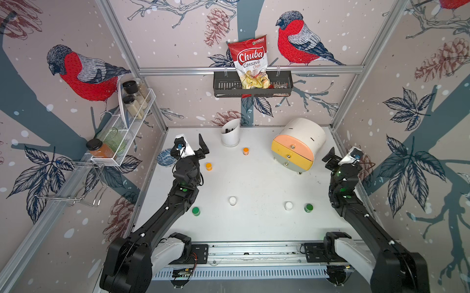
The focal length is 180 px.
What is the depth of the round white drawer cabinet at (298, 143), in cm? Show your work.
Edge pixels: (285, 168), (310, 118)
Real span ≈ 29.3 cm
Apparent span = sqrt((310 - 285)^2 + (168 - 118)^2) = 56 px
Depth = focal length * real span / apparent span = 180 * 29.3 / 56 = 94.2 cm
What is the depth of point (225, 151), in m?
1.092
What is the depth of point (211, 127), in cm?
125.3
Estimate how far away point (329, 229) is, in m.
0.811
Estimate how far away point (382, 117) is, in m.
0.826
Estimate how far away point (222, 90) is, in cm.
93.2
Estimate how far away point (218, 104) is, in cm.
114.9
